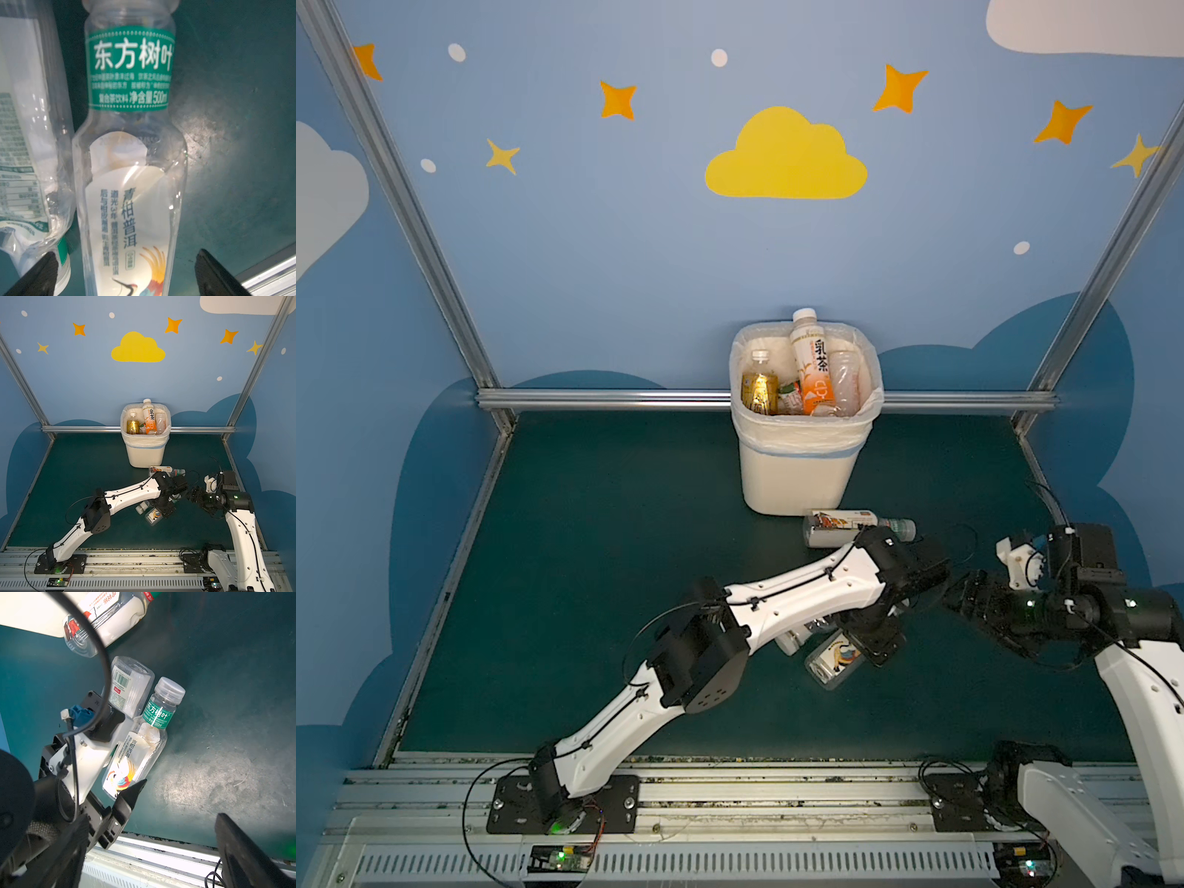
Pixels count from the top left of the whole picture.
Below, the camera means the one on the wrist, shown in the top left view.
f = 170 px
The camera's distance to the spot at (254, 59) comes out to 11.9cm.
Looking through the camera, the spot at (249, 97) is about 12.7cm away.
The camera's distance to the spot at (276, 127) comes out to 13.6cm.
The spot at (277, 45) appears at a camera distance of 11.8cm.
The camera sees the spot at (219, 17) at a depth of 10.9cm.
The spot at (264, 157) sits 14.4cm from the camera.
